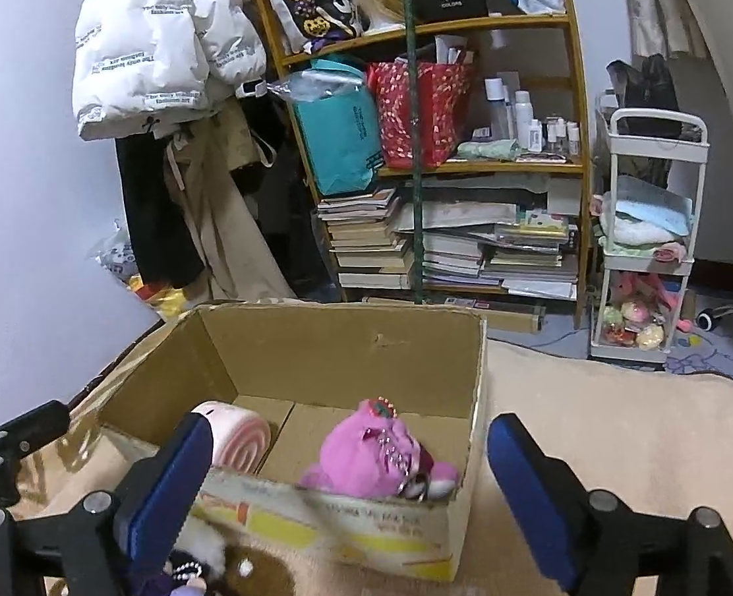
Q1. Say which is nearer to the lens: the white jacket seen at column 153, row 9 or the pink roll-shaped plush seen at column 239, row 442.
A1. pink roll-shaped plush

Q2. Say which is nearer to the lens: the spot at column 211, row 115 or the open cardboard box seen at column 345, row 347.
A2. open cardboard box seen at column 345, row 347

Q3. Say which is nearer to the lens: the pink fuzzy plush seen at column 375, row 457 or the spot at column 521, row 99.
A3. pink fuzzy plush seen at column 375, row 457

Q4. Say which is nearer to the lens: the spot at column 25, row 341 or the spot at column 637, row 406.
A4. spot at column 637, row 406

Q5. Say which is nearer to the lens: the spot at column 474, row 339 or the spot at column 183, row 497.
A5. spot at column 183, row 497

